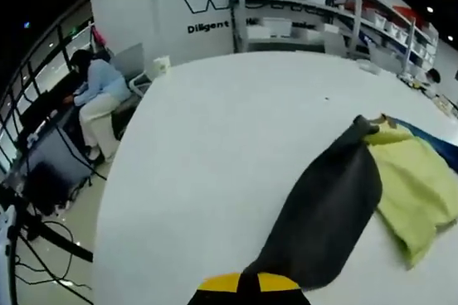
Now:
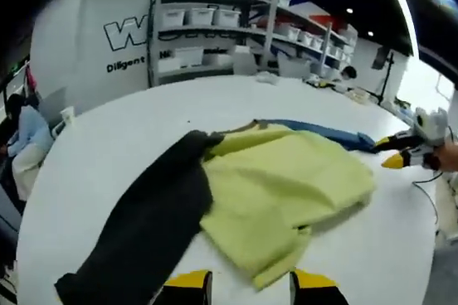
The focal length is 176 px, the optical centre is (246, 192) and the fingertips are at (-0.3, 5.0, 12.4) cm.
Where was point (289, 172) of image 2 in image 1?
[421, 178]
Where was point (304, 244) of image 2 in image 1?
[431, 242]
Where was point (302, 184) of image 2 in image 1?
[434, 192]
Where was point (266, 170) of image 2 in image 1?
[411, 172]
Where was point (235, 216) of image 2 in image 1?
[395, 206]
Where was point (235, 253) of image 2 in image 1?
[407, 237]
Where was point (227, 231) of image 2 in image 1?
[398, 218]
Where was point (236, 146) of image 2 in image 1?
[382, 139]
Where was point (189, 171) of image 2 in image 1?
[360, 157]
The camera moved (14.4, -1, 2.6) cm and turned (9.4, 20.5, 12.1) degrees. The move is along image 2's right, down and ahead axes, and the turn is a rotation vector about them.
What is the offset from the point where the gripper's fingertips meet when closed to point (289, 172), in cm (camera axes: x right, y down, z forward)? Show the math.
Match in image 1: (421, 178)
Lens distortion: too large to triangulate
Depth ≈ 25.6 cm
Right of the camera ≈ 6.4 cm
Down from the camera ≈ -3.0 cm
Offset = (right, down, depth) − fingertips = (6.4, -3.0, 25.6) − (-0.3, 5.0, 12.4) = (6.7, -8.0, 13.2) cm
Between the fingers? no
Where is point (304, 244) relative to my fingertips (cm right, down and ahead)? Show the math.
Match in image 1: (431, 242)
Lens distortion: too large to triangulate
Depth ≈ 18.3 cm
Right of the camera ≈ 6.5 cm
Down from the camera ≈ 5.8 cm
Offset = (right, down, depth) − fingertips = (6.5, 5.8, 18.3) − (-0.3, 5.0, 12.4) = (6.8, 0.8, 5.9) cm
Between the fingers? no
